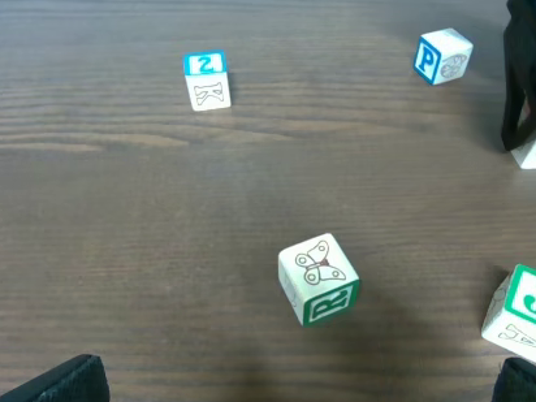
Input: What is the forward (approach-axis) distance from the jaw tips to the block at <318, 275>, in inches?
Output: 3.9 inches along the approach axis.
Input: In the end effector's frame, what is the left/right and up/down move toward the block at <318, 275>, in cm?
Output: It's 1.1 centimetres right and 3.5 centimetres down.
